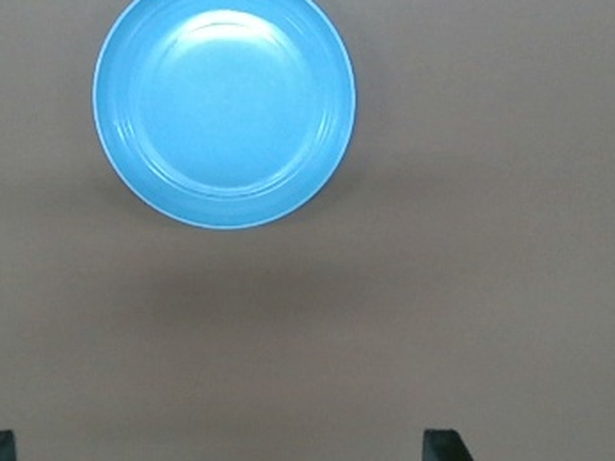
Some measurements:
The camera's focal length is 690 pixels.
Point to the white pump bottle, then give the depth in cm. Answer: I can't spot any white pump bottle.
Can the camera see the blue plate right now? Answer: yes
